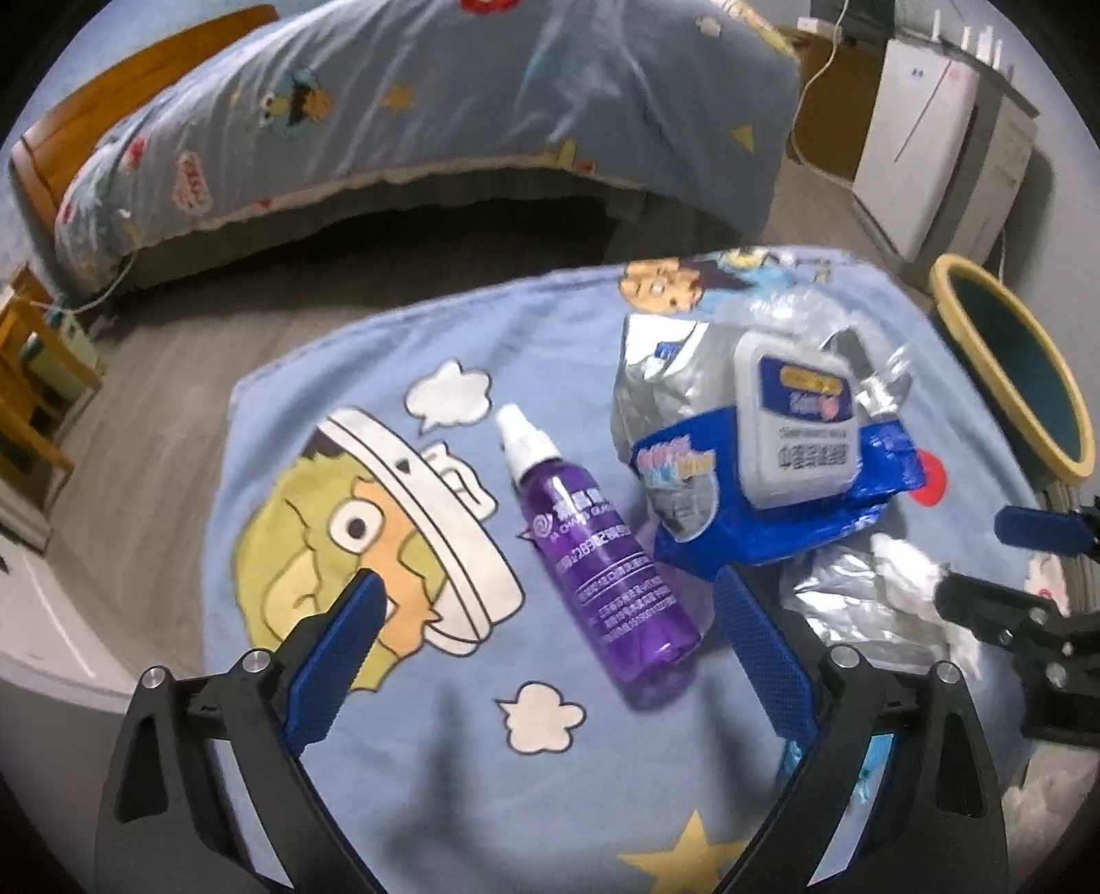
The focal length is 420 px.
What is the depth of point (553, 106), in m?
0.352
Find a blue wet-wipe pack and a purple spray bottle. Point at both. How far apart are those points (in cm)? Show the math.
Blue wet-wipe pack: pixel (757, 461), depth ≈ 13.0 cm
Purple spray bottle: pixel (639, 631), depth ≈ 13.2 cm
Offset across the image ≈ 7.0 cm
Depth offset = 13.2 − 13.0 = 0.2 cm
Distance = √(offset across the image² + depth offset²) = √(7.0² + 0.2²) = 7.0 cm
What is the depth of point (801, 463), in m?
0.139
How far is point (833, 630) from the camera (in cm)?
12.3
